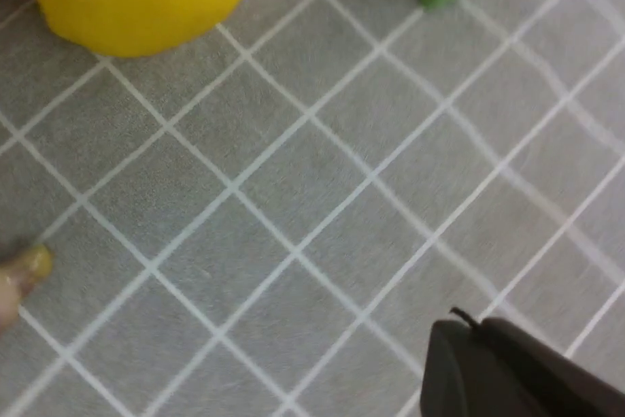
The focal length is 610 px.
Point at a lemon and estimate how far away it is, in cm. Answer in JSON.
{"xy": [128, 7], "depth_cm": 22.2}
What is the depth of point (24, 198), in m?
0.257
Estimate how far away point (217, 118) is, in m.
0.269
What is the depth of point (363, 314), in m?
0.260
